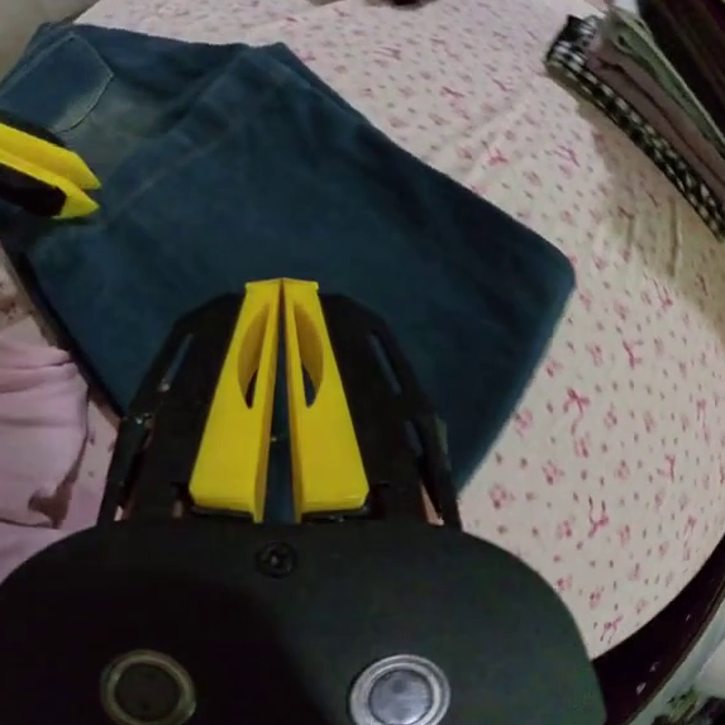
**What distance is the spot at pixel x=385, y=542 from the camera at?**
56 mm

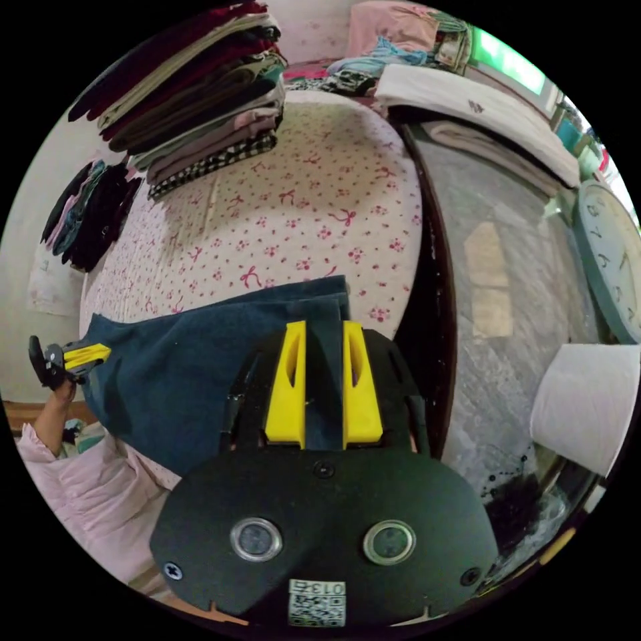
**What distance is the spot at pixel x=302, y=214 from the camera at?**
234 mm

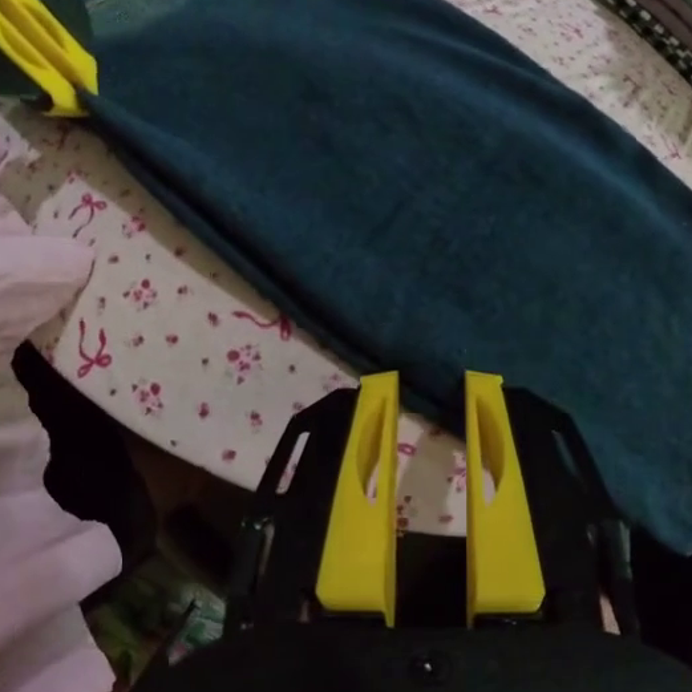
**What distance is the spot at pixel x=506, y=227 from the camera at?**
207 mm

